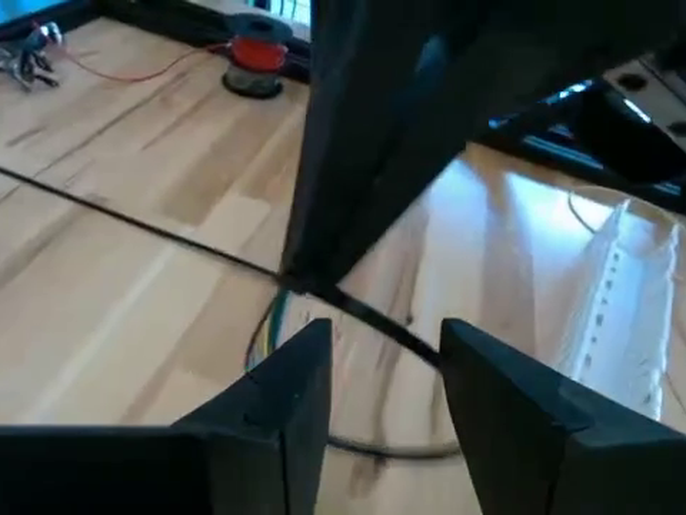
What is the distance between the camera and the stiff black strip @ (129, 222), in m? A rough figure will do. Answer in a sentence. Seen from the camera, the stiff black strip @ (129, 222) lies at a depth of 0.34 metres.
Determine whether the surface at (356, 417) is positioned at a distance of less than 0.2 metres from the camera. No
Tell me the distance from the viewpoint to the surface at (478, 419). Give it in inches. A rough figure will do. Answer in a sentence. In camera coordinates, the surface at (478, 419) has a depth of 3 inches.
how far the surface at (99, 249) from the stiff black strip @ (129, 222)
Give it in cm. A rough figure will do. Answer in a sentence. The real-world distance between the surface at (99, 249) and the stiff black strip @ (129, 222) is approximately 3 centimetres.
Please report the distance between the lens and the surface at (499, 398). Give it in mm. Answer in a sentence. The surface at (499, 398) is at a depth of 74 millimetres.
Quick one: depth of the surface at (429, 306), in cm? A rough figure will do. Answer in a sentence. The surface at (429, 306) lies at roughly 35 centimetres from the camera.
